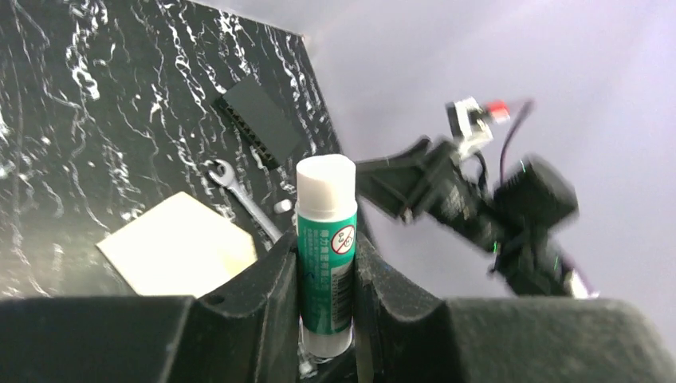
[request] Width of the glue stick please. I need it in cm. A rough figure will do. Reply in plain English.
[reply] The glue stick is approximately 2 cm in width.
